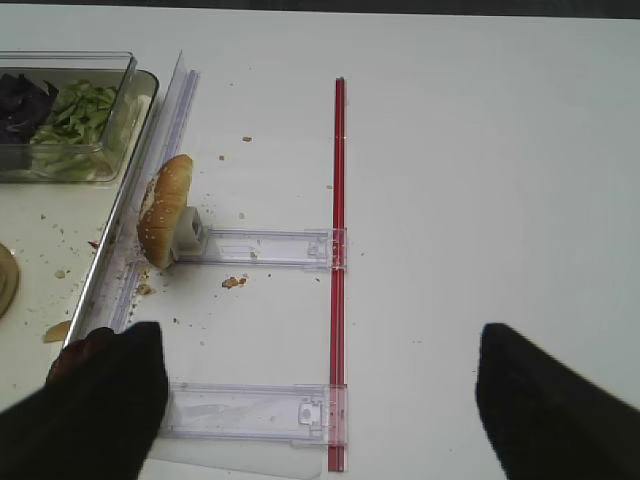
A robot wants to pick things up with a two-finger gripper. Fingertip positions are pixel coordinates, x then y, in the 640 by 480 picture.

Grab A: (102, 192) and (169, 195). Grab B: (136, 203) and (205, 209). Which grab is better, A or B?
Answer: B

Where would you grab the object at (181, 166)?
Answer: [[130, 212], [208, 215]]

